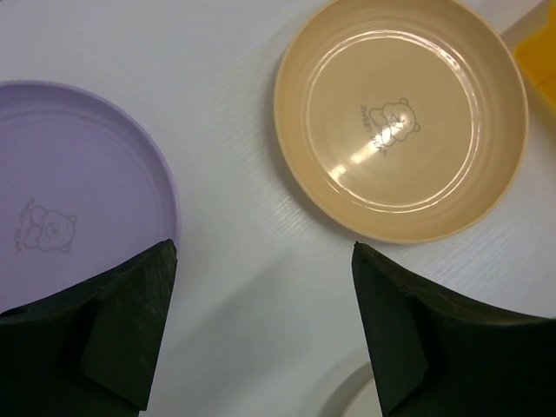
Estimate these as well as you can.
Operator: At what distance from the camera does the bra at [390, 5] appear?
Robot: The camera can't see the bra from here.
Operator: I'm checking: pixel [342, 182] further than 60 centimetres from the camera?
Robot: No.
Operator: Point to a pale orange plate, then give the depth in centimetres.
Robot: [400, 117], 27.8 centimetres
